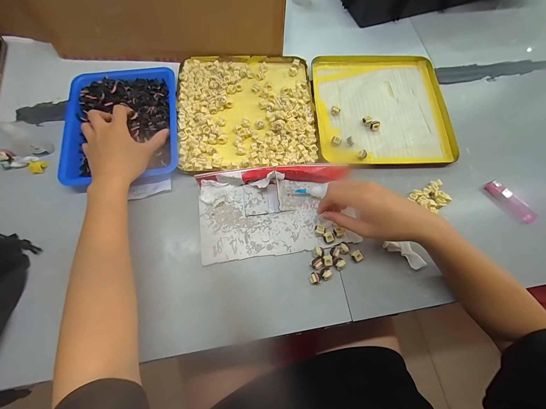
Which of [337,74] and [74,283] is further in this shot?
[337,74]

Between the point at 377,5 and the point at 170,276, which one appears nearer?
the point at 170,276

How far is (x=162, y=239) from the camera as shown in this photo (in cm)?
34.5

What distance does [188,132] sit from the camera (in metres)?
0.395

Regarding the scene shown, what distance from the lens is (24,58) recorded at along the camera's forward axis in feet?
1.456

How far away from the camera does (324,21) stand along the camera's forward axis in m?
0.558

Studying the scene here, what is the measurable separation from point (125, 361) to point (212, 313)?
0.347 ft

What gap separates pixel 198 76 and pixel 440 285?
20.56 inches

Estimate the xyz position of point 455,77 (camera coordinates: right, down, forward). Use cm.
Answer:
(36.5, -25.4, 47.4)

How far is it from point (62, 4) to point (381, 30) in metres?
0.617

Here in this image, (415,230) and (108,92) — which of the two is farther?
(108,92)

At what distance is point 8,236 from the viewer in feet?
1.082

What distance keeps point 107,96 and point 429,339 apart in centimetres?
135.8

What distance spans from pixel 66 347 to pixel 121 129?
0.278 metres

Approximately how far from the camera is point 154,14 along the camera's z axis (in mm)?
401

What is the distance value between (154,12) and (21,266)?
43.9cm

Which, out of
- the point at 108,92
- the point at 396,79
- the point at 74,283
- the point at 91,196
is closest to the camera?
the point at 74,283

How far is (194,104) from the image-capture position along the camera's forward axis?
417 mm

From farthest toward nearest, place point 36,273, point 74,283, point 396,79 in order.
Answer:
point 396,79 → point 36,273 → point 74,283

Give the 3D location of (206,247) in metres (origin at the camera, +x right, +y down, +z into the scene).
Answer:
(-0.097, 0.064, 0.345)

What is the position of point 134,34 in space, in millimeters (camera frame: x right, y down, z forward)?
(-252, -309, 429)

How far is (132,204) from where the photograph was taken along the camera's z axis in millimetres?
361

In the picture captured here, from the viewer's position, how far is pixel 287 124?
1.340 ft
